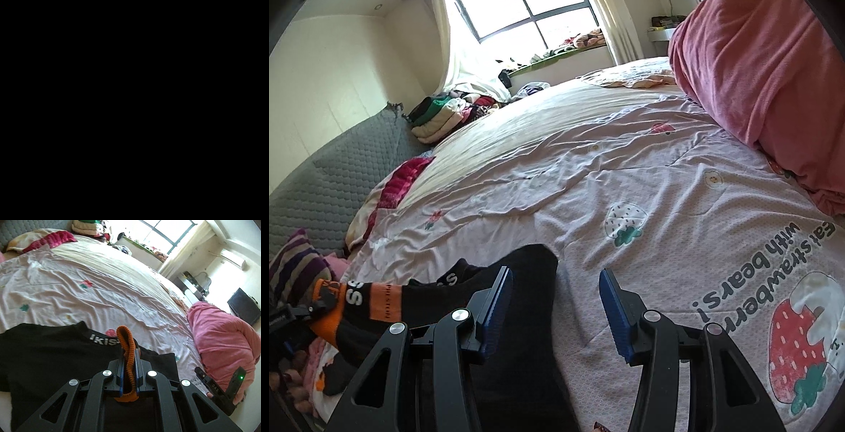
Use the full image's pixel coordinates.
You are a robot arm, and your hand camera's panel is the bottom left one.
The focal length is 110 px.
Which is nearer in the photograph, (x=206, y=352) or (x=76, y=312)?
(x=76, y=312)

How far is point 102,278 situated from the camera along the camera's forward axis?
0.492m

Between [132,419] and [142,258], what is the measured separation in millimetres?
2946

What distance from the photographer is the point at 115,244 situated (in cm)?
199.2

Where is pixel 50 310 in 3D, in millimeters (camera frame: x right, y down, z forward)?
(-228, -44, 249)

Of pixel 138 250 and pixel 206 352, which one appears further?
pixel 138 250

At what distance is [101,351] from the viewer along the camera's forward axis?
268mm

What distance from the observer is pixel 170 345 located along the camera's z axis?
17.80 inches

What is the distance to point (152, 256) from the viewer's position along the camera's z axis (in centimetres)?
234.0

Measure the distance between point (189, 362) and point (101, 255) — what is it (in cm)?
99.8

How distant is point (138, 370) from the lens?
8.5cm

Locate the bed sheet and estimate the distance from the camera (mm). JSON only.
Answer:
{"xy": [93, 288], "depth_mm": 423}

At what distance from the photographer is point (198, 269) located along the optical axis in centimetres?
248.4

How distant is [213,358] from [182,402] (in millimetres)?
619

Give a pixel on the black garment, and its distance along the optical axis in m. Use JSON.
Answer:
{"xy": [41, 355], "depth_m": 0.157}

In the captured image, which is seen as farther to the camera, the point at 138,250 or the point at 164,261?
the point at 164,261

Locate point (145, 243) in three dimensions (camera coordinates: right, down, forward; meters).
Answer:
(0.435, -2.259, 2.298)

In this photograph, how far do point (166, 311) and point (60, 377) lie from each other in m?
0.632

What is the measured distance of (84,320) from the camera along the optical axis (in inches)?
12.01
